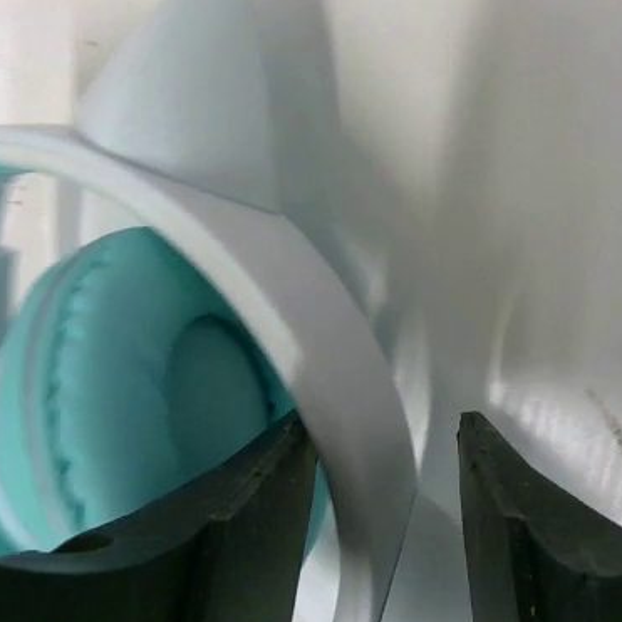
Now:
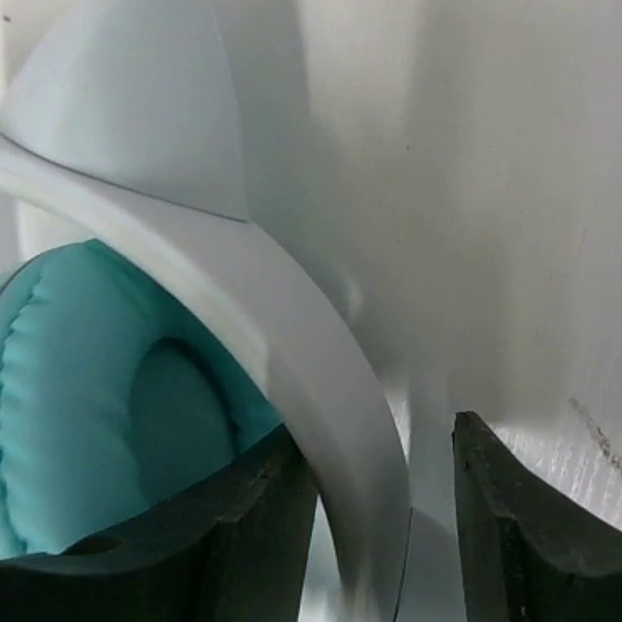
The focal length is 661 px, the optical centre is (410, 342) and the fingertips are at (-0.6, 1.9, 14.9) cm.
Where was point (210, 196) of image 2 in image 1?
[244, 189]
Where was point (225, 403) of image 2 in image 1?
[261, 378]
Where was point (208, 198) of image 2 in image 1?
[242, 190]
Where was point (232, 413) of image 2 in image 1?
[268, 388]
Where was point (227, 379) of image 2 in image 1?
[259, 356]
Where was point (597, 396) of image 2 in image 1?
[613, 389]
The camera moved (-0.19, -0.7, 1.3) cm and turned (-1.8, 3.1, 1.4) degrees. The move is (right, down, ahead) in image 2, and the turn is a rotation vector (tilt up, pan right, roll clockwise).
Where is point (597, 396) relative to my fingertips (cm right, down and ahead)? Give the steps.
Match in image 1: (613, 389)
Lens distortion: small
With the camera's turn undone = (613, 389) rotated by (1.8, -3.1, -1.4) degrees = (575, 363)
Shift in y = 363 - 396 = -33 px
Pixels from centre = 363 - 342 = 21 px
Depth = (focal length × move down - pixels from centre × move ahead) / shift = (661 × (-0.7) - 21 × 1.3) / (-33) = (-462.7 - 27.3) / (-33) = -490 / (-33) = 14.8 cm
Right of the camera = (x - centre x) × depth / focal length = (597 - 410) × 14.8 / 661 = 4.2 cm
Down from the camera = (y - centre y) × depth / focal length = (396 - 342) × 14.8 / 661 = 1.2 cm
From the fingertips = (right, down, depth) - fingertips = (4.2, 1.2, 14.8) - (-0.6, 1.9, 14.9) = (4.8, -0.7, -0.1) cm
Would closing now pinch that exact spot? maybe
